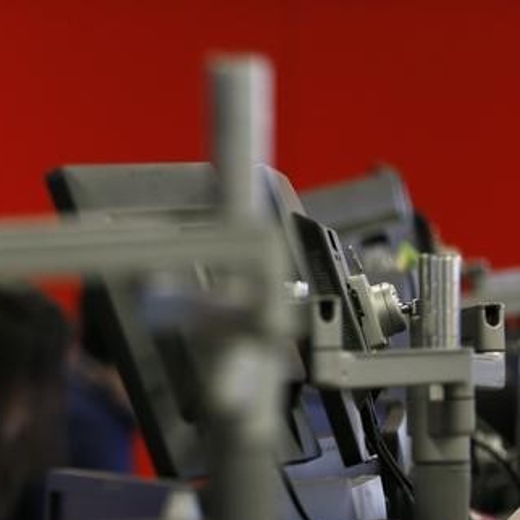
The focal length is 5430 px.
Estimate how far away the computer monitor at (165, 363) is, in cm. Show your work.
Endpoints: (46, 175), (371, 458)
Actual size ~ 37.0 cm
Size in the image = sqrt((371 - 46)**2 + (458 - 175)**2) = 431 px
Depth = focal length * actual size / size in the image = 5430 * 37.0 / 431 = 466.1 cm
